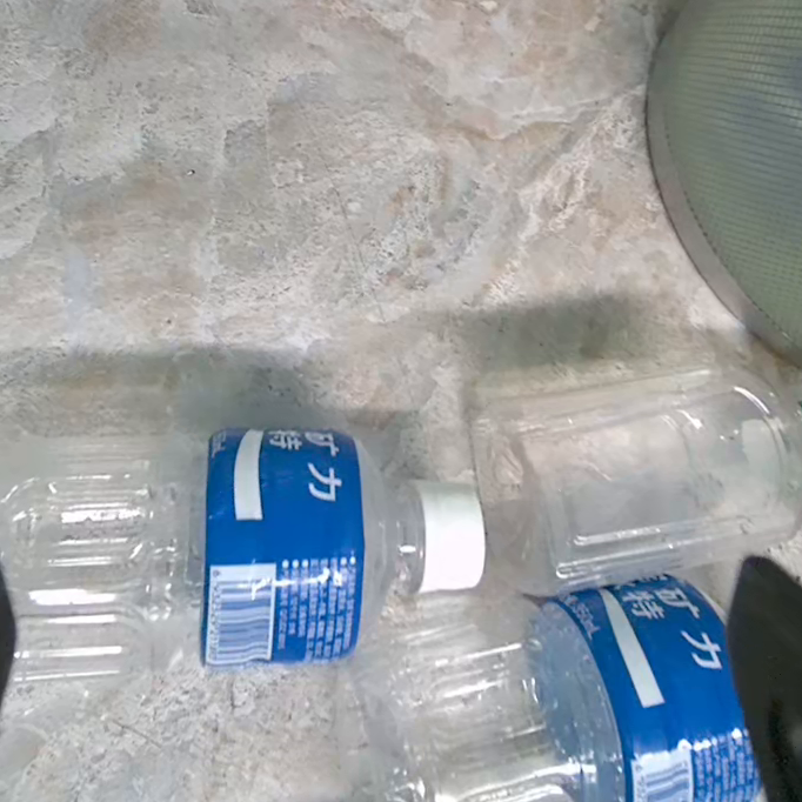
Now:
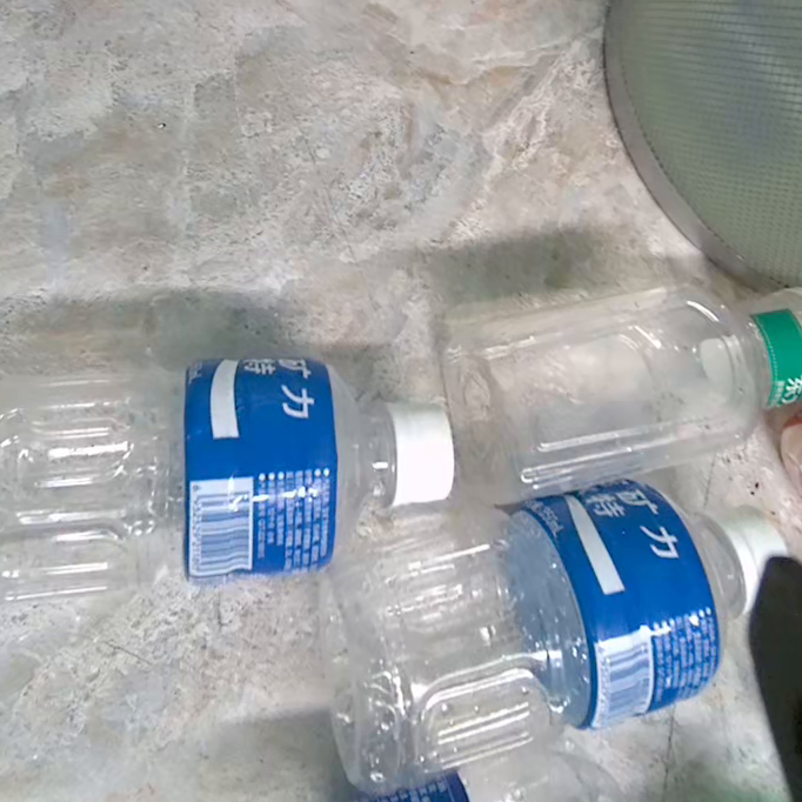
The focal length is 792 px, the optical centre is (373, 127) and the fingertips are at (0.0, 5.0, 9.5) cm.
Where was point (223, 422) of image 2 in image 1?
[246, 502]
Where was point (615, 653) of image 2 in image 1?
[653, 772]
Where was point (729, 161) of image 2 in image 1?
[777, 237]
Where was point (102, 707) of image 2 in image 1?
[108, 790]
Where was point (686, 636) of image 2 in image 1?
[729, 756]
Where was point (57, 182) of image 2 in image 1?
[82, 228]
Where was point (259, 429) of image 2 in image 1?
[283, 510]
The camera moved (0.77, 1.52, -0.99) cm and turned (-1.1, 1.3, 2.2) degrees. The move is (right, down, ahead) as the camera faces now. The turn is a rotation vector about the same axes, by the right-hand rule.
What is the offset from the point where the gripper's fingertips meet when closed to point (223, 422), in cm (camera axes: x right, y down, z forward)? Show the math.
Same point in image 1: (246, 502)
Lens distortion: small
Corrected for the turn = (246, 502) rotated by (1.1, -1.3, -2.2) degrees = (243, 490)
Shift in y = 490 - 422 = 68 px
Pixels from centre = 490 - 127 = 363 px
Depth = (focal length × move down - pixels from centre × move ahead) / shift = (792 × 1.52 - 363 × (-0.99)) / 68 = (1203.84 - (-359.37)) / 68 = 1563.21 / 68 = 23.0 cm
Right of the camera ≈ -4.3 cm
Down from the camera ≈ 8.0 cm
From the fingertips = (right, down, depth) - fingertips = (-4.3, 8.0, 23.0) - (0.0, 5.0, 9.5) = (-4.3, 3.0, 13.5) cm
Is that point where the fingertips would close? no
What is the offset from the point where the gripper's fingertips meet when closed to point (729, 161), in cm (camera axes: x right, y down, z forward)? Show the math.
Same point in image 1: (777, 237)
Lens distortion: small, but non-square pixels can throw off triangulation
Estimated depth ≈ 31.6 cm
Right of the camera = (x - centre x) × depth / focal length = (729 - 373) × 31.6 / 792 = 14.2 cm
Down from the camera = (y - centre y) × depth / focal length = (161 - 127) × 31.6 / 792 = 1.4 cm
From the fingertips = (right, down, depth) - fingertips = (14.2, 1.4, 31.6) - (0.0, 5.0, 9.5) = (14.2, -3.6, 22.1) cm
Is that point where the fingertips would close? no
